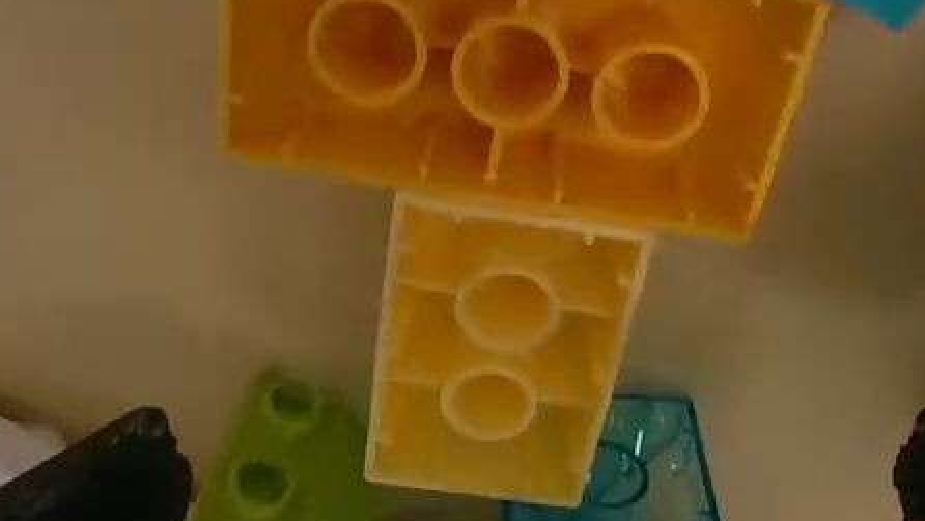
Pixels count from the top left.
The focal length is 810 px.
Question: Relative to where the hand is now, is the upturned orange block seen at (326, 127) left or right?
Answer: left

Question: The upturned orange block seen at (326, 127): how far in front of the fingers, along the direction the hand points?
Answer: 2.1 centimetres

